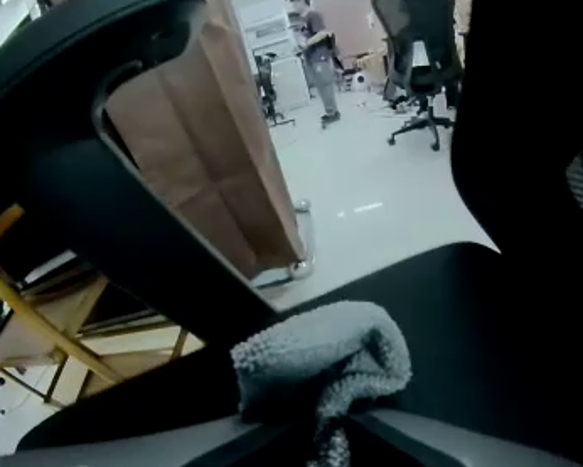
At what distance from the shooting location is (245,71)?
606mm

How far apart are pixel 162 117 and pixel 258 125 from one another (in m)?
0.235

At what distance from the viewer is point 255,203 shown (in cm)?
62.8

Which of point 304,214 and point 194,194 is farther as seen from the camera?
point 304,214

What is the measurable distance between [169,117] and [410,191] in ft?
4.247

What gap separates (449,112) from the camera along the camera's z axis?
7.700ft

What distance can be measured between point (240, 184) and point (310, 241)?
1.093ft

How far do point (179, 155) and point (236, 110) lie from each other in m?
0.155

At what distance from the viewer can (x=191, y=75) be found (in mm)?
471

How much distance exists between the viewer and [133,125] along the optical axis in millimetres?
494

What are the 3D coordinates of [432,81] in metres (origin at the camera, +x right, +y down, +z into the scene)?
(0.873, -1.030, 1.430)

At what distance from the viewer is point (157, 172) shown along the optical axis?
1.801ft

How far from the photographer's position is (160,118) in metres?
0.502

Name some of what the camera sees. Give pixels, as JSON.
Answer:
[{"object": "cloth", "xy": [315, 356]}]

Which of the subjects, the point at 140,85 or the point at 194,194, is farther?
the point at 194,194

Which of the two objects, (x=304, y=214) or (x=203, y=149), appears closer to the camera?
(x=203, y=149)

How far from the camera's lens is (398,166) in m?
1.674

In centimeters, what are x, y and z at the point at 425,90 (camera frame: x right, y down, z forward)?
(84.3, -98.2, 147.4)
